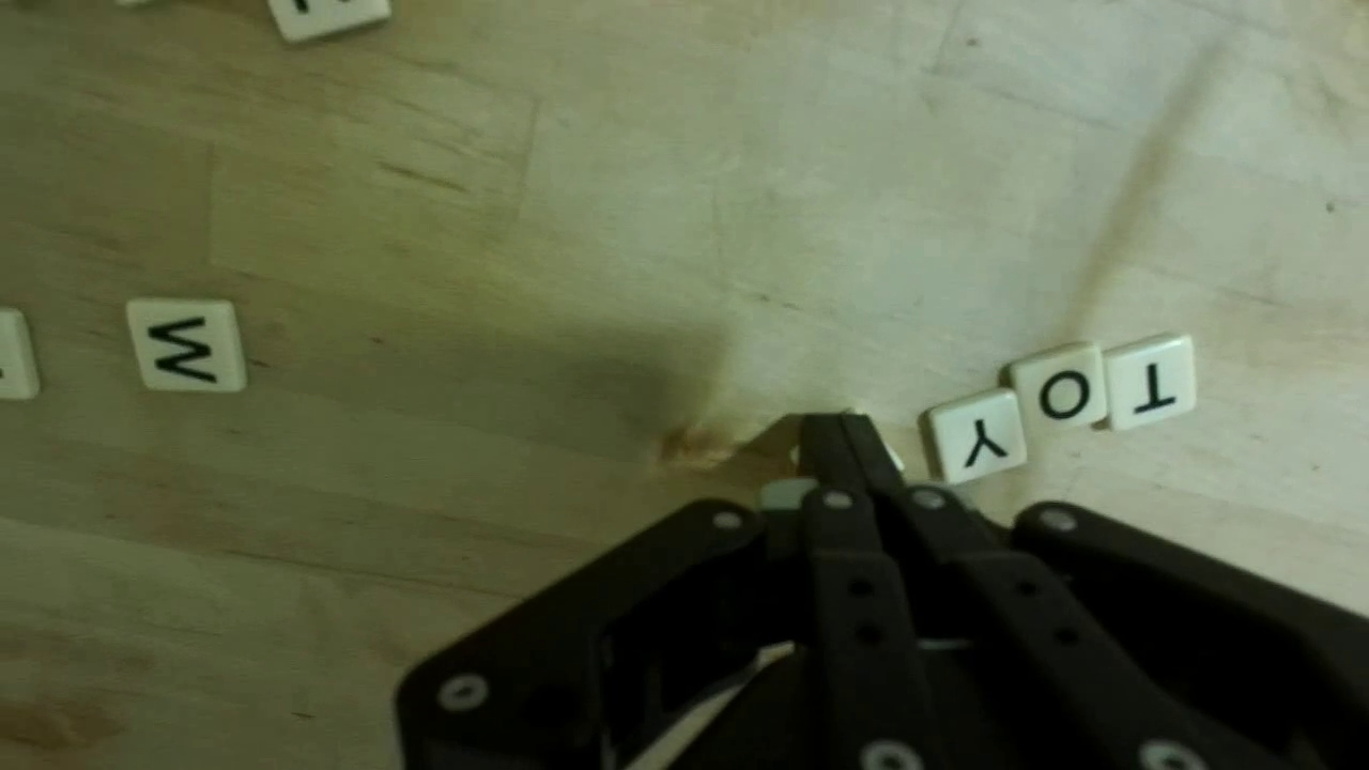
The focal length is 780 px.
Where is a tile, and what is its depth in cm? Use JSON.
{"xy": [977, 424], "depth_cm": 17.0}
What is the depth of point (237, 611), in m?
0.187
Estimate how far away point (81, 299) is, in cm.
15.5
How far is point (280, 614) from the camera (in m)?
0.188
